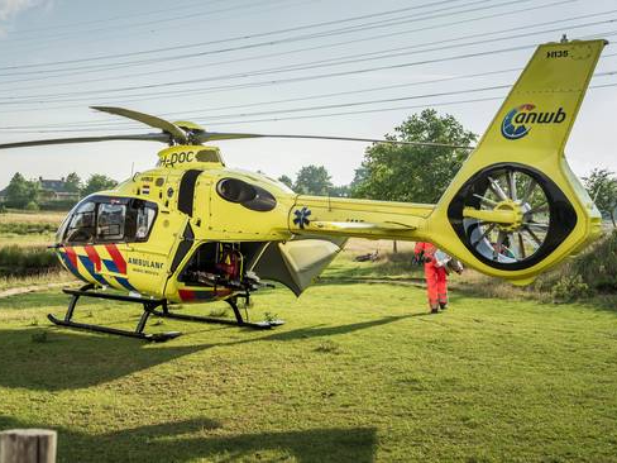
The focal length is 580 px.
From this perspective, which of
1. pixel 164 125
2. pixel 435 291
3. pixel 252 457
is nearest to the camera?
pixel 252 457

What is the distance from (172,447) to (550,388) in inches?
193

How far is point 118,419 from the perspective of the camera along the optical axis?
256 inches

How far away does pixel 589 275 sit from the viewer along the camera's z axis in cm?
1688

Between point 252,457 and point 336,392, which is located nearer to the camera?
point 252,457

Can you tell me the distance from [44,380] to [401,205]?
5623mm

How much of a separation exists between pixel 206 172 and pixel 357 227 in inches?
127

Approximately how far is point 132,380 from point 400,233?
4302 mm

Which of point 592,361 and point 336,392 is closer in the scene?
point 336,392

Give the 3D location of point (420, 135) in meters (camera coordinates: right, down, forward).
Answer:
(6.00, -5.14, 31.56)

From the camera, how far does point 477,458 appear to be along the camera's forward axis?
560 cm

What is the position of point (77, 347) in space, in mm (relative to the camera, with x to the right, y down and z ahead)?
(-4005, 2009, 9857)

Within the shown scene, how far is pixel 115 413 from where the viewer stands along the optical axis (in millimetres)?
6694

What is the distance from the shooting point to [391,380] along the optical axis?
26.5 feet

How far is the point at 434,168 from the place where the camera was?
95.8 ft

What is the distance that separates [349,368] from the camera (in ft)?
28.3

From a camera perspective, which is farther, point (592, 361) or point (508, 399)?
point (592, 361)

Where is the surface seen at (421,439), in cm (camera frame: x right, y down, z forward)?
(116, 214, 605)

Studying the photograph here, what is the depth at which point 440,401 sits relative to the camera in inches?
283

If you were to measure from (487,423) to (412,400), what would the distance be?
1015 millimetres

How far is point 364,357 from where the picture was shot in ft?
30.4

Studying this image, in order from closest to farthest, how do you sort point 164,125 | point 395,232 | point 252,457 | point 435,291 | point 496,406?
1. point 252,457
2. point 496,406
3. point 395,232
4. point 164,125
5. point 435,291

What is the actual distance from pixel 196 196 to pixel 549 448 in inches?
264
